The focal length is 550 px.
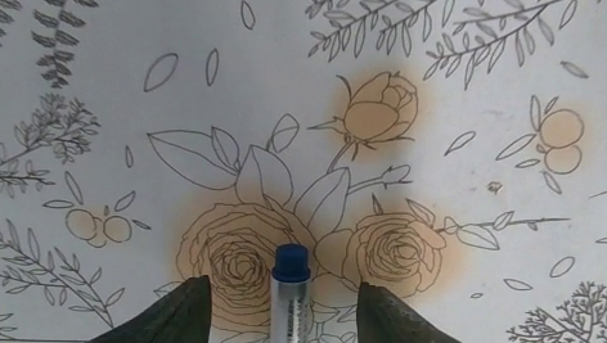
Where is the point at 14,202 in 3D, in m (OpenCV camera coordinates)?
(-0.083, 0.009, 0.155)

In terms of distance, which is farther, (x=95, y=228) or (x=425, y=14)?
(x=95, y=228)

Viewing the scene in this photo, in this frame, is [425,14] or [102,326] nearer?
[425,14]

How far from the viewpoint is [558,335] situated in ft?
0.50

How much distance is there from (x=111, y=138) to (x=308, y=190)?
2.14 inches

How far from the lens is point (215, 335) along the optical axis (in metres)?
0.16

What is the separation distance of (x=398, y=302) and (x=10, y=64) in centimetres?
11.5

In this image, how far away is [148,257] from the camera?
0.16 m

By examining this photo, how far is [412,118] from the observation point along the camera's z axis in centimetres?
14.1

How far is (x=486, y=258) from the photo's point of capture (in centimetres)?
14.9

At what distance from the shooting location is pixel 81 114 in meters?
0.15

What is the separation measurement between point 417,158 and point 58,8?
9.8 centimetres

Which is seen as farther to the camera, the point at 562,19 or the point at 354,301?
the point at 354,301

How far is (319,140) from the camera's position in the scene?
0.14 meters

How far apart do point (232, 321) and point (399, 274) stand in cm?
5.1

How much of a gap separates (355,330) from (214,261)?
0.150ft

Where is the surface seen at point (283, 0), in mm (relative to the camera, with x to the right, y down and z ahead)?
(-5, -40, 136)

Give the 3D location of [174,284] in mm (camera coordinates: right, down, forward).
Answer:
(-38, 33, 158)

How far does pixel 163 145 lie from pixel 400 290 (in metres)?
0.08

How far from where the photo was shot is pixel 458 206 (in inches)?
5.74

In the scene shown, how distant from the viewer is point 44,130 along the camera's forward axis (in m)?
0.15
